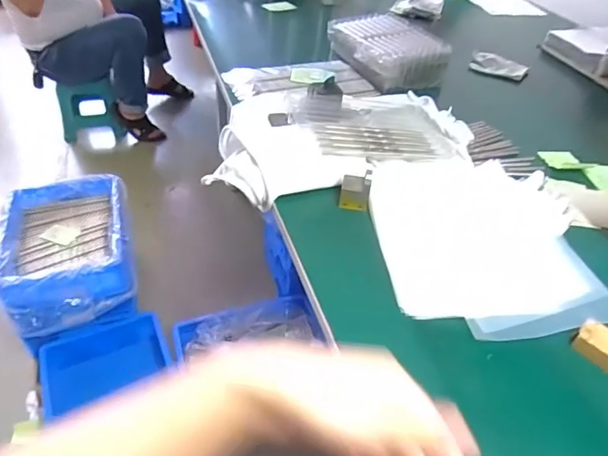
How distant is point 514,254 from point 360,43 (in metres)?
0.583

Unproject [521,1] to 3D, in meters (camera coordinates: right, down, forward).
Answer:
(0.816, -0.848, 1.764)

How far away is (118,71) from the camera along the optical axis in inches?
68.86

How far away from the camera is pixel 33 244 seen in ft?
4.198

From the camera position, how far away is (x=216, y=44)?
153.9cm

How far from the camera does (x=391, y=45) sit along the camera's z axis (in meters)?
0.979

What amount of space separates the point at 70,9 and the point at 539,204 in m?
1.671

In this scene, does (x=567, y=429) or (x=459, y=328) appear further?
(x=459, y=328)

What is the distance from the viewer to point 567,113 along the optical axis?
115.2 cm

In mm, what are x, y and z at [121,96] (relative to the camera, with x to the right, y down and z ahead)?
(-768, -554, 1954)

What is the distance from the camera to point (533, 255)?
2.080ft

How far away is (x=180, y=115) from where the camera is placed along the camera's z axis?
2.290 metres

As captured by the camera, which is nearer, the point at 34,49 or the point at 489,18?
the point at 489,18

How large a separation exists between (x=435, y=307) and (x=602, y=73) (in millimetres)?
867

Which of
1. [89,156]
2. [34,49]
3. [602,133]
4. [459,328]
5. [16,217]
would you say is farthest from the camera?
[89,156]

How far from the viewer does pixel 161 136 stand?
2.066 metres

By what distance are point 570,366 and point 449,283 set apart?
156 millimetres

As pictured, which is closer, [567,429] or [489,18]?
[567,429]

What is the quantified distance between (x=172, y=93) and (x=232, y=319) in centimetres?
136.6

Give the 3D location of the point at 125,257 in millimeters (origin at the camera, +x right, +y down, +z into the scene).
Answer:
(-468, 78, 1214)

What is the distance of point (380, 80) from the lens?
99.1 centimetres

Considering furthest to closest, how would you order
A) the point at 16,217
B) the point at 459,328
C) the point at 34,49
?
the point at 34,49
the point at 16,217
the point at 459,328

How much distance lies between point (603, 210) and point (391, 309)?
42.2 centimetres
